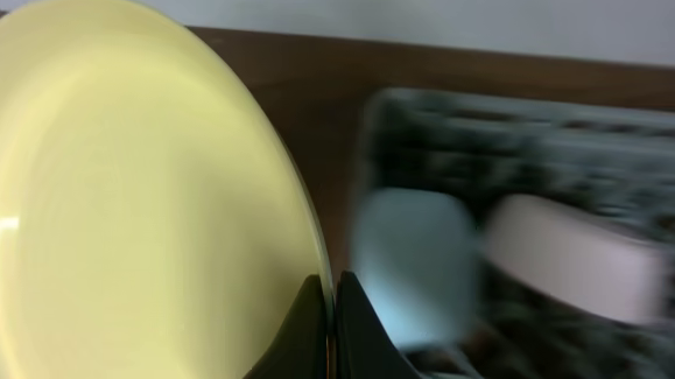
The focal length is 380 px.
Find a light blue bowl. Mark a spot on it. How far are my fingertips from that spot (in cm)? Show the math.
Where the fingertips would meet: pixel (322, 306), depth ~ 9.5 cm
Light blue bowl: pixel (413, 264), depth ~ 24.9 cm
Forward = object depth - fingertip depth = 24.9 - 9.5 = 15.4 cm
Right of the fingertips ~ 6.0 cm
Down from the fingertips ~ 2.9 cm
Straight-line distance = sqrt(forward**2 + right**2 + down**2) = sqrt(15.4**2 + 6.0**2 + 2.9**2) = 16.8 cm
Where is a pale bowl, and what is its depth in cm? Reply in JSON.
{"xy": [570, 265], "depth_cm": 24.6}
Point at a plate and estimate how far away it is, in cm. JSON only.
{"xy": [128, 192], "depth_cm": 14.0}
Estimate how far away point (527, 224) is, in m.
0.27
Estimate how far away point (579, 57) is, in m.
0.44
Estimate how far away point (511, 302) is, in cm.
32.9
